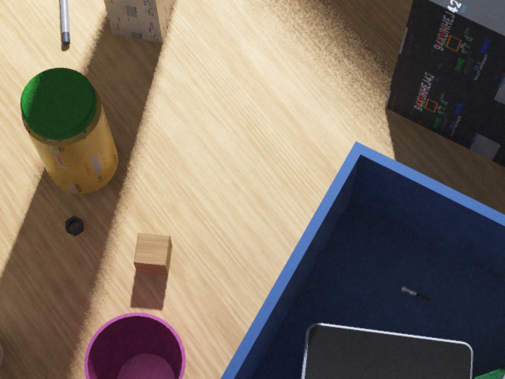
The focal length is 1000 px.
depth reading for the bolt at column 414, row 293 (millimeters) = 939
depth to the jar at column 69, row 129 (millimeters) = 859
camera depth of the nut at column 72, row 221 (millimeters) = 971
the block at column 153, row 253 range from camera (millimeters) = 932
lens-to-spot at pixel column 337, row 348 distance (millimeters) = 867
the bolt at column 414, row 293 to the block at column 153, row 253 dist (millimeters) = 249
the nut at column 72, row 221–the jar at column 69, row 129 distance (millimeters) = 140
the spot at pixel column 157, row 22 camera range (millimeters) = 1013
